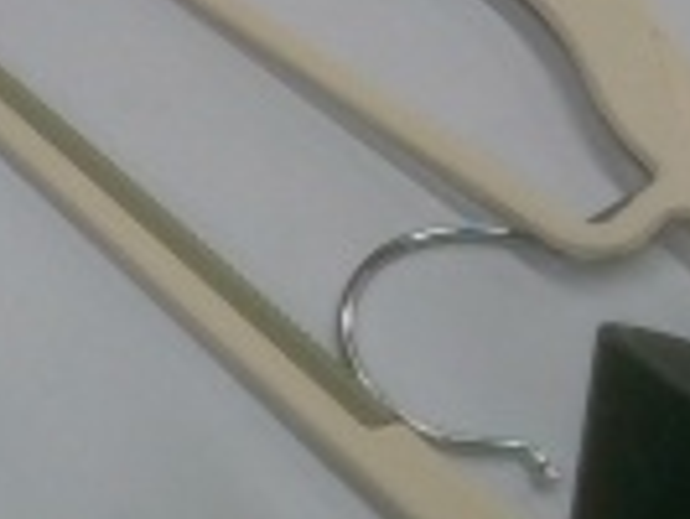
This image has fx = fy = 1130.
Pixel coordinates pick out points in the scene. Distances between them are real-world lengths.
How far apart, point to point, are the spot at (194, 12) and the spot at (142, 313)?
Roughly 8 cm in a straight line.

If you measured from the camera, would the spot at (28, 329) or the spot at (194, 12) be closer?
I'd say the spot at (28, 329).

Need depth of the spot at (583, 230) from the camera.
The camera is 21 cm from the spot at (583, 230).

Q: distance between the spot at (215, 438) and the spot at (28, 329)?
roughly 4 cm

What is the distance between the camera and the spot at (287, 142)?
It's 22 cm away.

